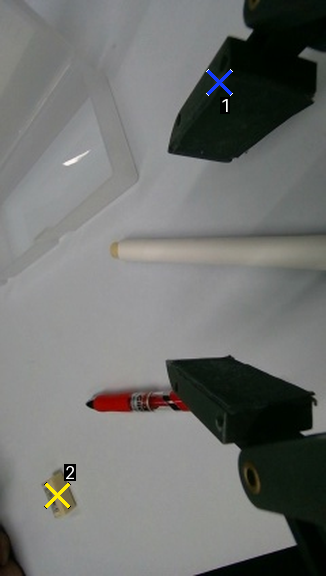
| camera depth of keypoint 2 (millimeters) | 262 |
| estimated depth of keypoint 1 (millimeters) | 67 |
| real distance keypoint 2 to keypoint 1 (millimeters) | 321 |
